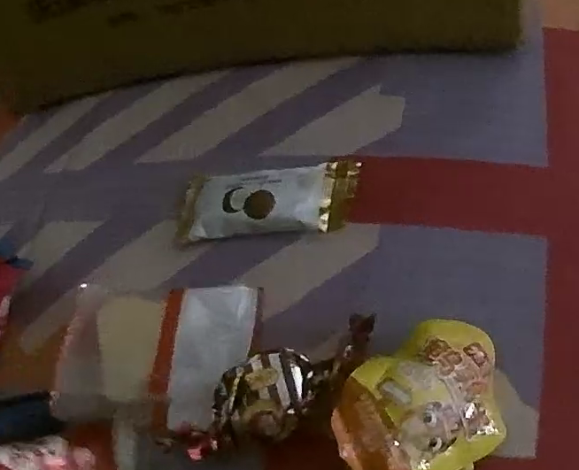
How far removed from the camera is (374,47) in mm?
192

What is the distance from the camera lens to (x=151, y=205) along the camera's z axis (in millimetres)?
189

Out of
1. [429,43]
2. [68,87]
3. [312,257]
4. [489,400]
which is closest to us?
[489,400]

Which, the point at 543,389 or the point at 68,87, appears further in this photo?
the point at 68,87

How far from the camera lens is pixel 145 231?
183 millimetres

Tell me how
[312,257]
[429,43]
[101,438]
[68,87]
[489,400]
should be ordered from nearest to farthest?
[489,400] < [101,438] < [312,257] < [429,43] < [68,87]

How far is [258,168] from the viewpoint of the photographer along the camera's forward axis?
18.3 centimetres

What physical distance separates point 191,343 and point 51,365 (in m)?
0.06

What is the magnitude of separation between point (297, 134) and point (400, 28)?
2.06 inches

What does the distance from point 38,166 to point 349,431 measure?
18.4 cm

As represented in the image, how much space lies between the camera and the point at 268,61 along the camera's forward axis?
0.693 ft

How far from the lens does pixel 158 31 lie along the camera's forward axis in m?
0.20

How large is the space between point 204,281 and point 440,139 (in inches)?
3.38

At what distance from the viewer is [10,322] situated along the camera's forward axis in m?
0.18

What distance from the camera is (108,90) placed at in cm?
23.4

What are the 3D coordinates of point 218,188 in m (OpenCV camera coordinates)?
(-0.022, -0.015, 0.171)

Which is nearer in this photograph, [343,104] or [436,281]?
[436,281]

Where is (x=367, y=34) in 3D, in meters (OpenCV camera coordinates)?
(0.025, -0.073, 0.187)

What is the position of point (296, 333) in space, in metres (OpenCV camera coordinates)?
(0.002, 0.027, 0.148)

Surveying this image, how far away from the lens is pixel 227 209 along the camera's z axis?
16.5cm

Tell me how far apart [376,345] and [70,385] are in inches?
3.59

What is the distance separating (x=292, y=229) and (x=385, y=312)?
0.04 meters
